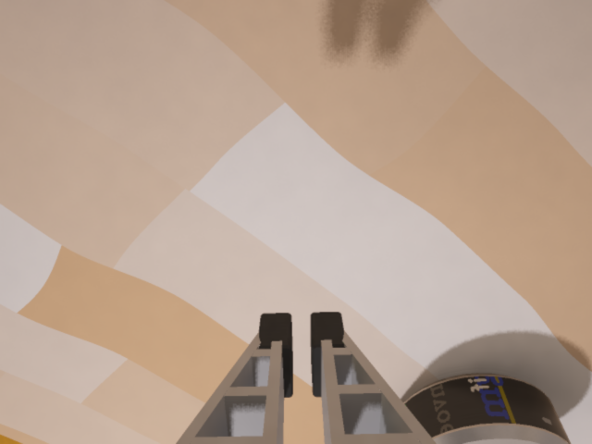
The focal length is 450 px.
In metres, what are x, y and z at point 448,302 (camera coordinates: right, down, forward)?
(0.069, 0.037, 0.204)

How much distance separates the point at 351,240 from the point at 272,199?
0.123ft

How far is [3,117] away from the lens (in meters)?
0.163

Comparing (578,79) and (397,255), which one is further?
(397,255)

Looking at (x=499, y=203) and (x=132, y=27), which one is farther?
(x=499, y=203)

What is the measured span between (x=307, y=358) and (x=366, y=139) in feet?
0.399

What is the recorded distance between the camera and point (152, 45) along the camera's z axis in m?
0.147

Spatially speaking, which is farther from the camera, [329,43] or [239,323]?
[239,323]

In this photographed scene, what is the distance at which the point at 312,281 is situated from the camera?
20.1cm

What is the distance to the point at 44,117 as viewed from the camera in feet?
0.533

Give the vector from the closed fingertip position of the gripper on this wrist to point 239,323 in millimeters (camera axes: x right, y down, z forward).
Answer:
(-29, 17, 91)

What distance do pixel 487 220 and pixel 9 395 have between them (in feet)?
0.893

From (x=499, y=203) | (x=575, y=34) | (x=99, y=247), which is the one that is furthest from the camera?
(x=99, y=247)

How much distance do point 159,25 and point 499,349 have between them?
20.4 cm

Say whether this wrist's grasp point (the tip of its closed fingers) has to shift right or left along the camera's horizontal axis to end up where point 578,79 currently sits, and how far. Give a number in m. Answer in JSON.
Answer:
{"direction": "right", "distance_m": 0.090}

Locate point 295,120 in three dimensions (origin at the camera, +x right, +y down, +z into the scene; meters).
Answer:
(0.000, -0.036, 0.159)

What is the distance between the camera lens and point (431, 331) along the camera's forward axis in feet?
0.705

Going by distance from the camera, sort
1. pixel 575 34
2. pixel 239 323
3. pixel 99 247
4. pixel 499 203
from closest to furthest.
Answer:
pixel 575 34 → pixel 499 203 → pixel 99 247 → pixel 239 323

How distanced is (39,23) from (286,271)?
0.417 feet

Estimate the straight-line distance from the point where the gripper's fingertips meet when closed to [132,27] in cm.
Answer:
11.0

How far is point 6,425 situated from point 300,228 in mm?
236

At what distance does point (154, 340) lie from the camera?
227mm

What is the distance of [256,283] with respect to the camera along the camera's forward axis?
20.3 centimetres

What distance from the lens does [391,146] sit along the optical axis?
0.163 m

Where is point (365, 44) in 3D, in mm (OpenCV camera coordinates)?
(22, -56, 144)

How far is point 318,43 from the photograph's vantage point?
0.473ft
